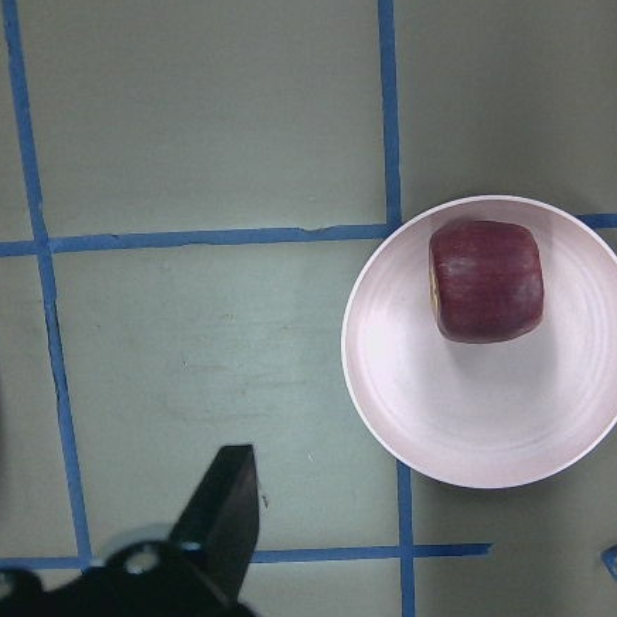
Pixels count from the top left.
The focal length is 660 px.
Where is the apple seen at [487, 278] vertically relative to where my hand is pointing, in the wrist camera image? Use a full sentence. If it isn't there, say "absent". In the end effector frame, the vertical misalignment between the approach axis and the apple seen at [487, 278] is 5 millimetres up.
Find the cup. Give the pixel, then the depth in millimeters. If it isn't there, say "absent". absent
